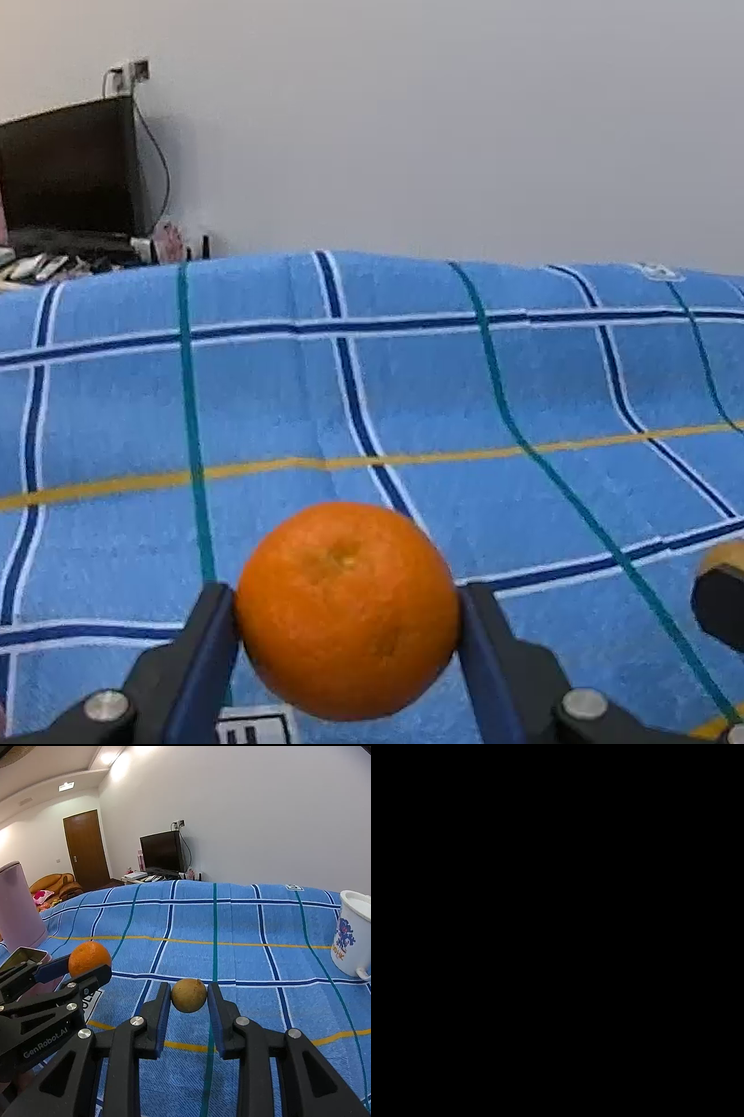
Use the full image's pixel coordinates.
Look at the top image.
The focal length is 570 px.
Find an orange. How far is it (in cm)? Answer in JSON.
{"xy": [347, 622], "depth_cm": 10.0}
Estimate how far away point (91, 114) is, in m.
1.35
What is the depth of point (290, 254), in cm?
30.7
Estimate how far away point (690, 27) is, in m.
0.74
